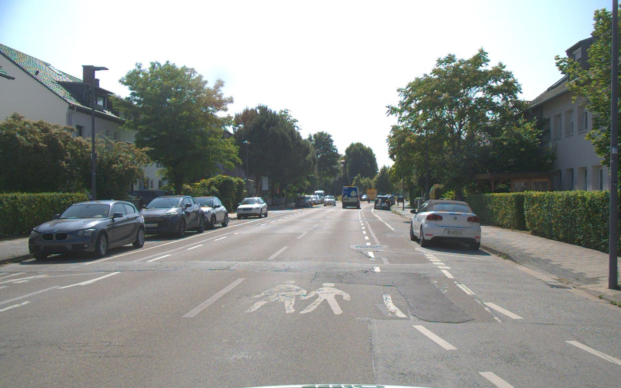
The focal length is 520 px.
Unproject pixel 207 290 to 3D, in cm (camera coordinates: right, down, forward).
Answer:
(-168, 147, 814)

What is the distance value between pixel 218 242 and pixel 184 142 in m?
18.9

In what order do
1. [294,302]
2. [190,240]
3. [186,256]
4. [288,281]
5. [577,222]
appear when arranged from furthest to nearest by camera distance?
[190,240]
[577,222]
[186,256]
[288,281]
[294,302]

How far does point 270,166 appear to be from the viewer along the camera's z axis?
65862mm

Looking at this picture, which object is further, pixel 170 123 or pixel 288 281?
pixel 170 123

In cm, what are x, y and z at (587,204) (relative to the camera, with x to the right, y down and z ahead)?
(745, 35, 1429)

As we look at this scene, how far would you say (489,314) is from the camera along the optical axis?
6599mm

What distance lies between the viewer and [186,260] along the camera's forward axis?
39.7 feet

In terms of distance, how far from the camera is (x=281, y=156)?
217 feet

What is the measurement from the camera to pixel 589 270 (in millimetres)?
10856

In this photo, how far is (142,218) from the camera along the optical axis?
53.2ft

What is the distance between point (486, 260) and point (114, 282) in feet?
27.3

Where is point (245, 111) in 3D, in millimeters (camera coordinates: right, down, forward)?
(-9150, -9908, 68621)

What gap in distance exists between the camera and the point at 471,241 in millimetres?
15678

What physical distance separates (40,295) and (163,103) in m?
28.1

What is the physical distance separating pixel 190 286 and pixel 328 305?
265 centimetres

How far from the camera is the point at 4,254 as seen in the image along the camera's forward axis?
13210mm

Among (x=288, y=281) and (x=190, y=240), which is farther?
(x=190, y=240)

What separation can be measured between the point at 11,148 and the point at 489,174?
2314cm

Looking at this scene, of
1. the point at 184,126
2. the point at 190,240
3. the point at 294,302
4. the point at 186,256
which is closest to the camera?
the point at 294,302

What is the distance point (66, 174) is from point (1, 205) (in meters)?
6.43

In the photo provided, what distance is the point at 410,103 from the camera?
35149 mm

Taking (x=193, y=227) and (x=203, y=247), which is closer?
(x=203, y=247)
